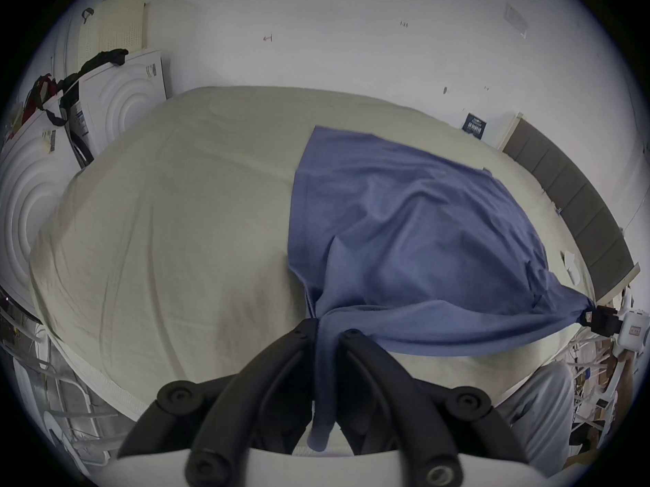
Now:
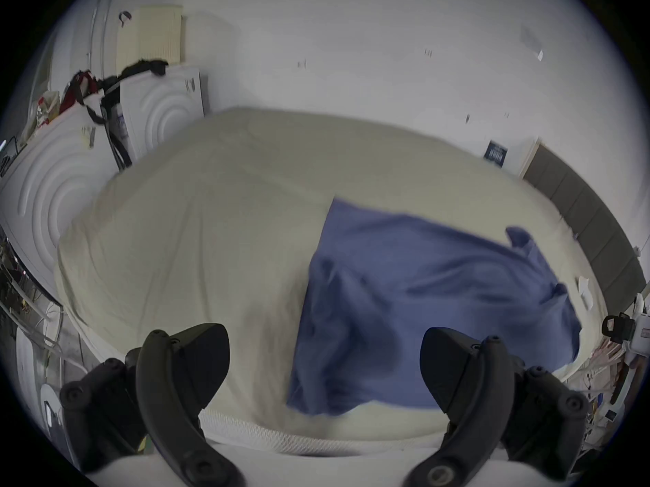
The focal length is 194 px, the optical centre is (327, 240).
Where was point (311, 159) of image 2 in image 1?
[273, 131]
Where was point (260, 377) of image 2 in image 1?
hidden
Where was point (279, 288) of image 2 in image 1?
[234, 279]
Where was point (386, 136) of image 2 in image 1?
[358, 106]
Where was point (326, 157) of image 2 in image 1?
[291, 128]
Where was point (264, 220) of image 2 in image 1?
[218, 201]
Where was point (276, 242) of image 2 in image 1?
[231, 225]
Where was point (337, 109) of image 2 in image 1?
[306, 82]
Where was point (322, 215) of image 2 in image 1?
[283, 190]
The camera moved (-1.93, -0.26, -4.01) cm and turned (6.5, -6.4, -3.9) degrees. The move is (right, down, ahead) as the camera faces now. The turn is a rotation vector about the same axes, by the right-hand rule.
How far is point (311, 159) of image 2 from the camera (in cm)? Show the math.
Match in image 1: (273, 131)
Lens distortion: too large to triangulate
Depth ~ 44.2 cm
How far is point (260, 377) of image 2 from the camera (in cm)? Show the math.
Match in image 1: hidden, so can't triangulate
Depth ~ 15.6 cm
